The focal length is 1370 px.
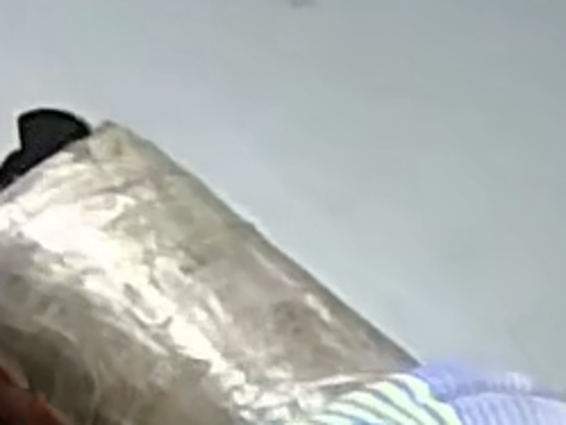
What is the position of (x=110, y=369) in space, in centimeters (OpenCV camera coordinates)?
(-5.3, 4.8, 42.7)

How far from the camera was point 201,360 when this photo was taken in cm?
42.1

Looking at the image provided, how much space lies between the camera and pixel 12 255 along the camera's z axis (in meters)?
0.454

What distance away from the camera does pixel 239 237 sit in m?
0.459

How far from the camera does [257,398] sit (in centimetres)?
41.3

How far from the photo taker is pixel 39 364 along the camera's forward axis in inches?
17.60

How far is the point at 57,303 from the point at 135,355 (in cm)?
3.3

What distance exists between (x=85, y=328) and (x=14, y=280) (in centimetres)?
3.3

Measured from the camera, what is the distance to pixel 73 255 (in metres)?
0.451

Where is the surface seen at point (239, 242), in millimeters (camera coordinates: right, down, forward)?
(-14, 10, 456)

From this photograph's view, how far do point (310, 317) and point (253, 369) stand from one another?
2.7 cm

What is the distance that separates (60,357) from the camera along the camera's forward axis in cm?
43.8

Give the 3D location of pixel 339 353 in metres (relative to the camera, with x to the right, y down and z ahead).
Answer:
(0.018, 0.044, 0.428)

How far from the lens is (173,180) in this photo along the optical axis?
1.548 feet

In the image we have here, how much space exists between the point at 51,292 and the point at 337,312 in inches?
3.60

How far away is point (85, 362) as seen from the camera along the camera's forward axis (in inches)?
17.03
